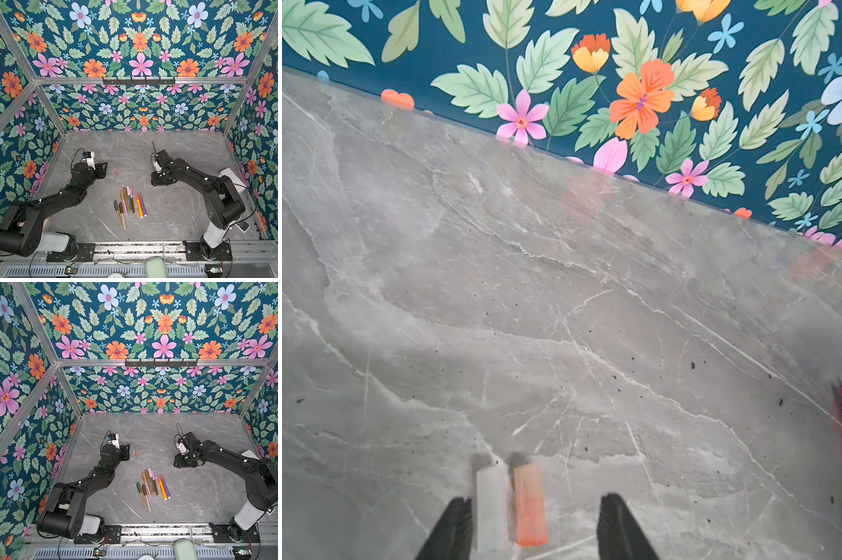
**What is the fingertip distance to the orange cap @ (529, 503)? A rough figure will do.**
The orange cap @ (529, 503) is 118 millimeters away.

